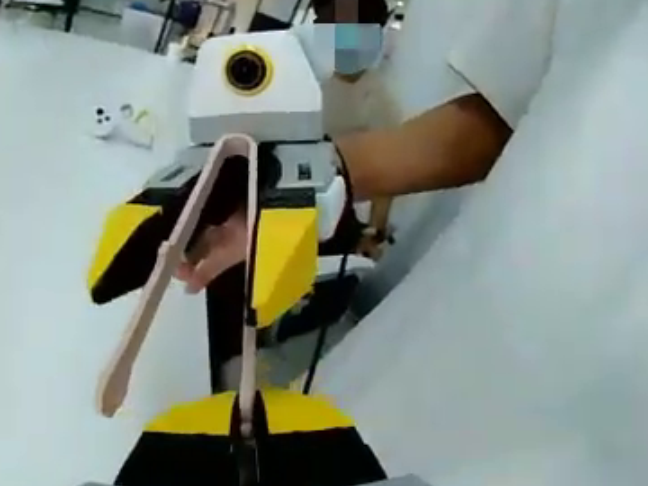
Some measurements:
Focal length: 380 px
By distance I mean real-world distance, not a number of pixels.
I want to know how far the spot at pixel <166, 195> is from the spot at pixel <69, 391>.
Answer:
Around 19.4 centimeters.
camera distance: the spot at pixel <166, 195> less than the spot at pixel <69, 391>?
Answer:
Yes.
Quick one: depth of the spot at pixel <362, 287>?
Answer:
Around 97.5 centimeters.
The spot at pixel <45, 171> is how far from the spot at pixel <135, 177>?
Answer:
Around 14.1 centimeters.
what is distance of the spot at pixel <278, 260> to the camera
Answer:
Around 12.5 centimeters.
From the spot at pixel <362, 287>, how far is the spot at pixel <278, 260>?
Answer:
Around 86.4 centimeters.
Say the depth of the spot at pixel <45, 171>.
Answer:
Around 41.5 centimeters.
